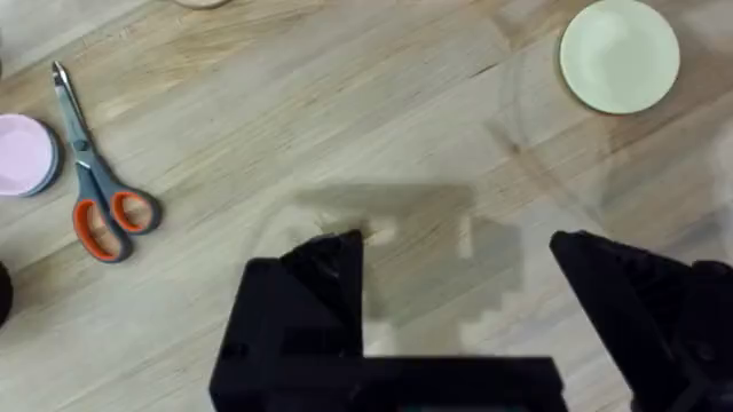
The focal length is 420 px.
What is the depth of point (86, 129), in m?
0.420
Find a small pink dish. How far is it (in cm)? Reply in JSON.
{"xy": [24, 155], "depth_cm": 41.0}
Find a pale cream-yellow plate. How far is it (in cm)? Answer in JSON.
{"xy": [620, 56], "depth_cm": 41.1}
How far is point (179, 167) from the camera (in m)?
0.417
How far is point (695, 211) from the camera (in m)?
0.404
